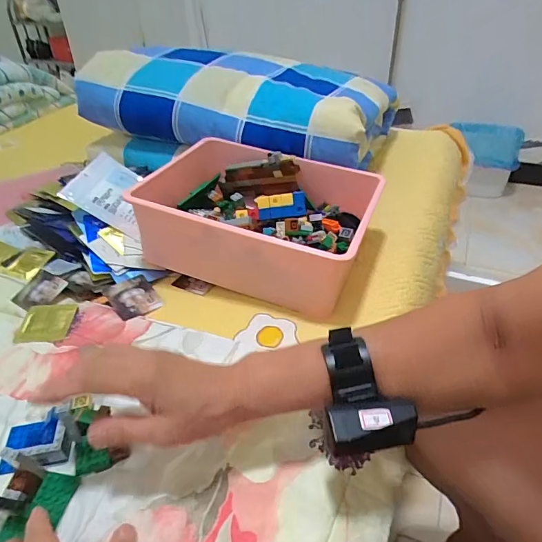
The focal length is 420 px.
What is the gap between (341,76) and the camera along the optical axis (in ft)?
2.74

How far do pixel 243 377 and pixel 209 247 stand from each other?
226 mm

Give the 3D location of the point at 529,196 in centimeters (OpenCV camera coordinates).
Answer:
(106.6, -30.5, 172.7)

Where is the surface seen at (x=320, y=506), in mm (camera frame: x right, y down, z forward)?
(41, 194, 346)

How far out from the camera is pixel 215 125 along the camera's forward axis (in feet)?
2.36

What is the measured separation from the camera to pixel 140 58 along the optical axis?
79.9 centimetres

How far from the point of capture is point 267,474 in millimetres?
362

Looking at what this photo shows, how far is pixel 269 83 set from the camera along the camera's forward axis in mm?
720

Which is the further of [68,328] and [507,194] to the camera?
[507,194]

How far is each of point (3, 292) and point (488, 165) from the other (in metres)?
1.70

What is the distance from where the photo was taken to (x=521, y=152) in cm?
169.8

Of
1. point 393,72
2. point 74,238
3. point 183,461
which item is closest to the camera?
point 183,461

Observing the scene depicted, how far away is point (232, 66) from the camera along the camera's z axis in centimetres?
78.0

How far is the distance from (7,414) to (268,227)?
14.20 inches

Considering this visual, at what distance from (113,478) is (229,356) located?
16.6 cm

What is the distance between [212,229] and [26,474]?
0.30 meters

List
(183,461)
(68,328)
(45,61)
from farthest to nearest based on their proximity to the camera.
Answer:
1. (45,61)
2. (68,328)
3. (183,461)

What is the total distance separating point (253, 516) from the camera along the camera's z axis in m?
0.34

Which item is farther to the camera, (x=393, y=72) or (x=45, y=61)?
(x=45, y=61)

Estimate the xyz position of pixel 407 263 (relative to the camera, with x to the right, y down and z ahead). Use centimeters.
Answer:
(20.7, -1.2, 63.7)

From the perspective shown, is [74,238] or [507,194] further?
[507,194]

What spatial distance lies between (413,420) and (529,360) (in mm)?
96

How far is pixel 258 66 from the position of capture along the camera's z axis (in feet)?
2.69
